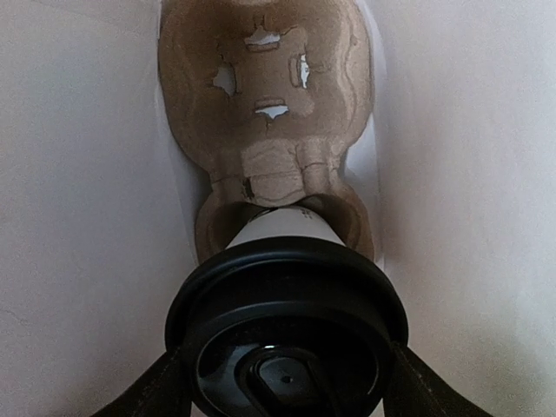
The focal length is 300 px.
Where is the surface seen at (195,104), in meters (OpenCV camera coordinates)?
(-0.052, -0.061, 0.165)

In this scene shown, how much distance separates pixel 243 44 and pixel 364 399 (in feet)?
0.609

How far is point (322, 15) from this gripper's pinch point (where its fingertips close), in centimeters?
17.9

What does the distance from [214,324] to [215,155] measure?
121mm

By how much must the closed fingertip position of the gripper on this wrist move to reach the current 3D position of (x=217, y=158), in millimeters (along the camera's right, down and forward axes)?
(-41, -84, 83)

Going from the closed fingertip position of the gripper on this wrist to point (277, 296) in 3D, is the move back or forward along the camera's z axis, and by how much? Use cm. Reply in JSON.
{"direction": "back", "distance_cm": 1.8}

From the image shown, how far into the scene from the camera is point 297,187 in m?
0.171

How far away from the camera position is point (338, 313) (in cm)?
7.2

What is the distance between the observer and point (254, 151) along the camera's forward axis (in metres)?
0.173

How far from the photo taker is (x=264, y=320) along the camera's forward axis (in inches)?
2.94

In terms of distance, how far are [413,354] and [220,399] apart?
63 millimetres

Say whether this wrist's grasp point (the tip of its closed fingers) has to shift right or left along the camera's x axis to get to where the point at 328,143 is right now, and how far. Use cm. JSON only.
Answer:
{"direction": "right", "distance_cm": 2.6}

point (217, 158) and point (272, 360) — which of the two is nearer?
point (272, 360)

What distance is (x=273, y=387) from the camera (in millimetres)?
78

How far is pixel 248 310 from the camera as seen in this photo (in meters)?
0.072

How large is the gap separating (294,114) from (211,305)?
0.125 metres

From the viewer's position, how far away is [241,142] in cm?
17.4

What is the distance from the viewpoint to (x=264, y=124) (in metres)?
0.172

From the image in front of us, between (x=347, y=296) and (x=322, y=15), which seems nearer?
(x=347, y=296)

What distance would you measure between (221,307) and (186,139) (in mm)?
126

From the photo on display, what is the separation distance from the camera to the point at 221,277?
8.8cm

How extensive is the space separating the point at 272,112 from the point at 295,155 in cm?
3.0

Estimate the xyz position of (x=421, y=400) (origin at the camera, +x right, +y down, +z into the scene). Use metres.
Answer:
(0.037, 0.052, 0.061)

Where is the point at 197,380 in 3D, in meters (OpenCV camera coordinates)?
(-0.026, 0.054, 0.078)

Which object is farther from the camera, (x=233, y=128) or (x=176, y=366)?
(x=233, y=128)
